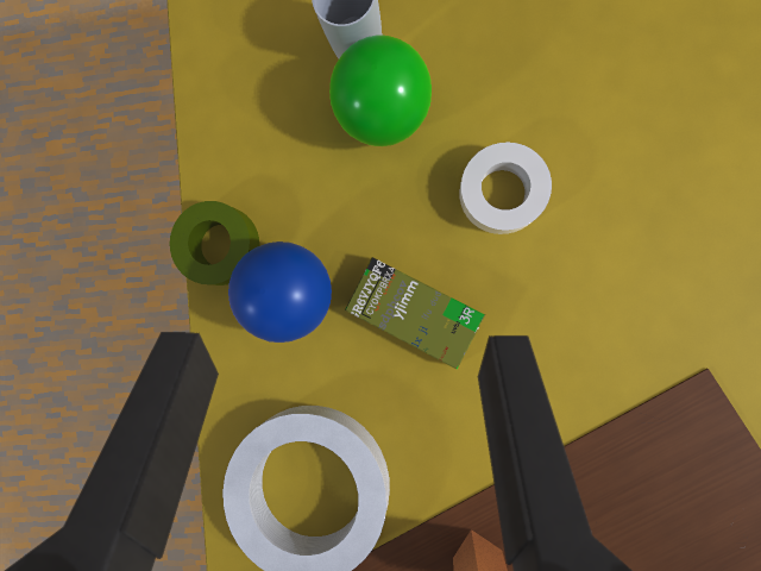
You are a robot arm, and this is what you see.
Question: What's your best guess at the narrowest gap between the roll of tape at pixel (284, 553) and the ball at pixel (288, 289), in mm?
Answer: 50

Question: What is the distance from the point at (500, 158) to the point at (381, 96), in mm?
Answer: 90

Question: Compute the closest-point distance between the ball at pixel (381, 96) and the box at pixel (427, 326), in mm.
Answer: 74

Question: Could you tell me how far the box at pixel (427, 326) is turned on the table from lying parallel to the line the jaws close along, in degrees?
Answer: 27

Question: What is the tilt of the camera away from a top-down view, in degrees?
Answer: 7

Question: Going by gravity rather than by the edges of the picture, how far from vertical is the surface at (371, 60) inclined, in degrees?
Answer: 81

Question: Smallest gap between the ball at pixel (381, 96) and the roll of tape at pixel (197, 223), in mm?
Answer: 94

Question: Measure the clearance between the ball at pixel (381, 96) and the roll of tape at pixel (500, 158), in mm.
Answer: 40

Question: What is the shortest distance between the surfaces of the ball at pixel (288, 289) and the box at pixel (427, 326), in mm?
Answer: 11

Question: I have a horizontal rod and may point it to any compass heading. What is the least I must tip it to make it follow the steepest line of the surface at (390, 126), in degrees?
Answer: 64

